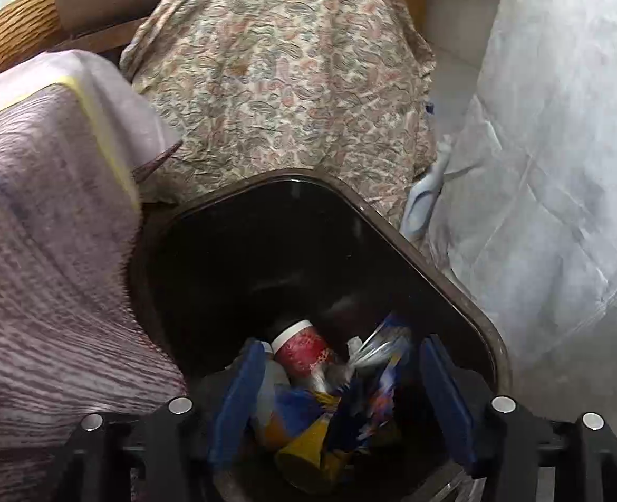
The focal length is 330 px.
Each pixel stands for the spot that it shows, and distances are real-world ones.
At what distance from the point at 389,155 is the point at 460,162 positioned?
0.689 feet

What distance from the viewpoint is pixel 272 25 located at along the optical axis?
407 mm

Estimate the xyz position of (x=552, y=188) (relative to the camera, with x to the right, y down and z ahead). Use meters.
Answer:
(0.237, -0.064, 0.248)

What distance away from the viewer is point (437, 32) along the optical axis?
729mm

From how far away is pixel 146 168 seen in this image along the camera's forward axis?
0.220 m

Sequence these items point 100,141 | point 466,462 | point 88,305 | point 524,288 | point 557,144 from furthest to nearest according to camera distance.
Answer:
point 524,288 → point 557,144 → point 100,141 → point 88,305 → point 466,462

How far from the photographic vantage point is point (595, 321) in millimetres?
220

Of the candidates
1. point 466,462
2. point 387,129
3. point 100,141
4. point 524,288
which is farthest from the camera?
point 387,129

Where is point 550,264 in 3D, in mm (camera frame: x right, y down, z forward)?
(250, 13, 268)

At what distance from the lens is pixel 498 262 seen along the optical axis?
0.341 meters

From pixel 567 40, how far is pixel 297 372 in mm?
507

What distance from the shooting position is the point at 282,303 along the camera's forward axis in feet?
1.450

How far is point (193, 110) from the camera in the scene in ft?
1.552

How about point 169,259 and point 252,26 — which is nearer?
point 169,259

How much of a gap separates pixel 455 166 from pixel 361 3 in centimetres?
30.7

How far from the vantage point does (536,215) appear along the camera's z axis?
27.4cm

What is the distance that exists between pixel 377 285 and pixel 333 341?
0.177 m

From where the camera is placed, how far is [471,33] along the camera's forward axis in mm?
606

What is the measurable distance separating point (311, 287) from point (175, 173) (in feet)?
1.078

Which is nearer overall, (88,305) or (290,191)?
(88,305)

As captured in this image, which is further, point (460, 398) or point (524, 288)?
point (524, 288)

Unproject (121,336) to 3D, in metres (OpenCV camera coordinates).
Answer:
(-0.064, 0.028, 0.094)

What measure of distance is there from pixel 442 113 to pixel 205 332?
2.662ft
